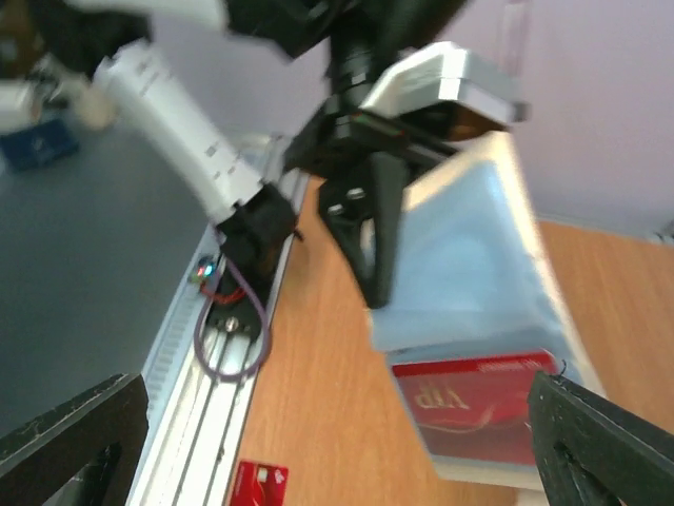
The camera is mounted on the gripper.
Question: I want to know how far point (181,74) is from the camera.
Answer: 71.8 centimeters

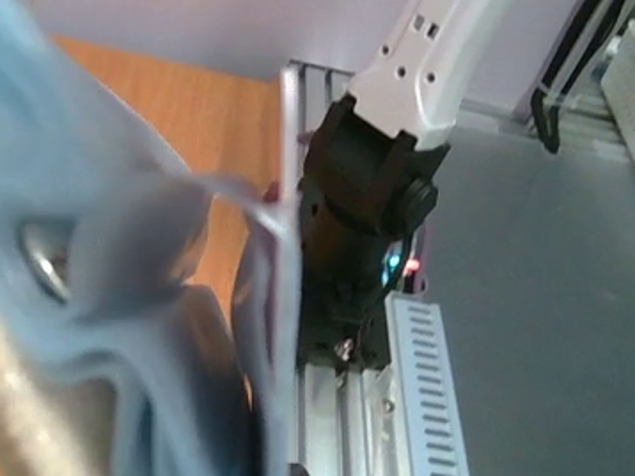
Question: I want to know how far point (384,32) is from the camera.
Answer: 77.5 centimeters

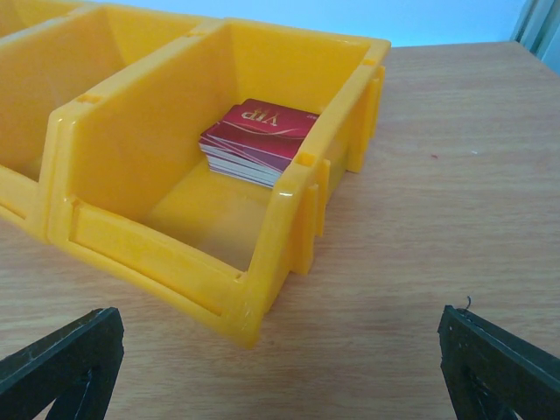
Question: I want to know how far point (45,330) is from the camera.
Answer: 17.0 centimeters

